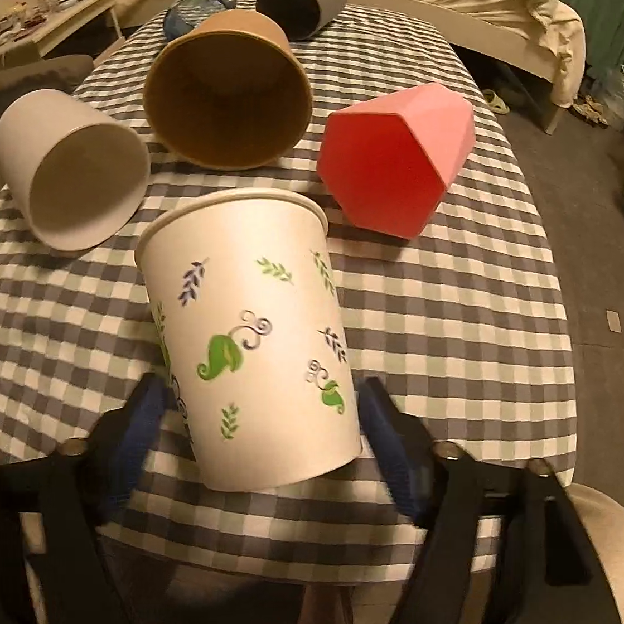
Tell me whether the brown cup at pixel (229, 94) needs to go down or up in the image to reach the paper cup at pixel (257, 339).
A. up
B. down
B.
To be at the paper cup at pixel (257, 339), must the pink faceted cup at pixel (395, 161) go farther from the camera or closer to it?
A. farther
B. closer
B.
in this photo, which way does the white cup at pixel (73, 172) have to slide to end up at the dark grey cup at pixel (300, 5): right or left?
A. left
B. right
B.
